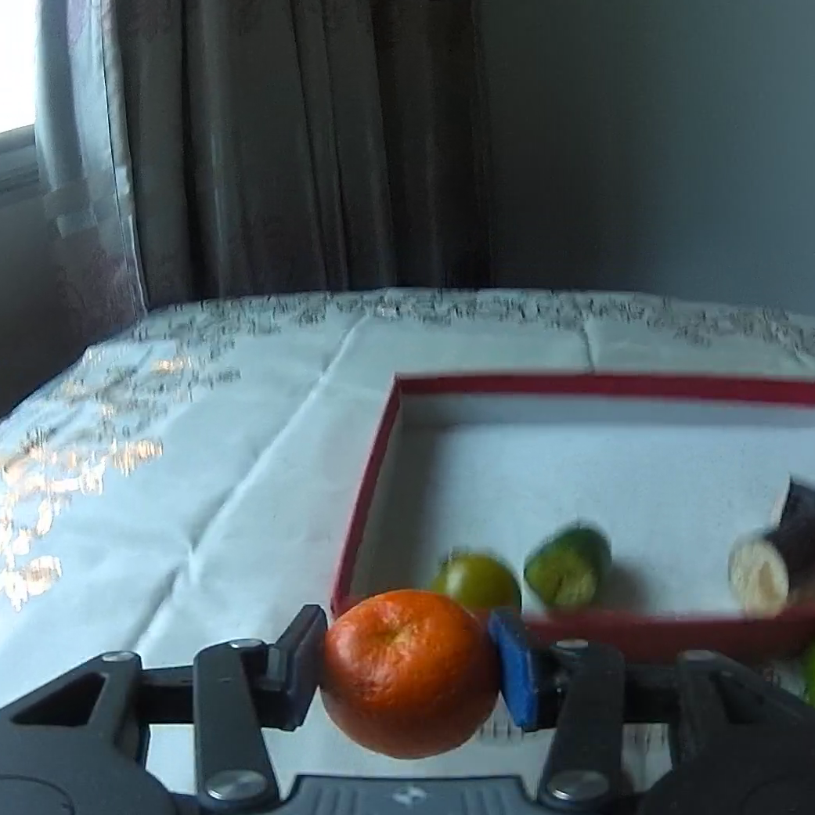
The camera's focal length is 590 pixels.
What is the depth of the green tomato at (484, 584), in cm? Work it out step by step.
Actual size ≈ 3.2 cm
Opposite edges: (443, 561), (521, 606)
Size in the image = √((521 − 443)² + (606 − 561)²) = 90 px
Depth = focal length × actual size / size in the image = 590 × 3.2 / 90 = 21.0 cm
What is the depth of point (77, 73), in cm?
51.0
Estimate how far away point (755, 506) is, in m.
0.268
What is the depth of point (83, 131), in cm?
55.0
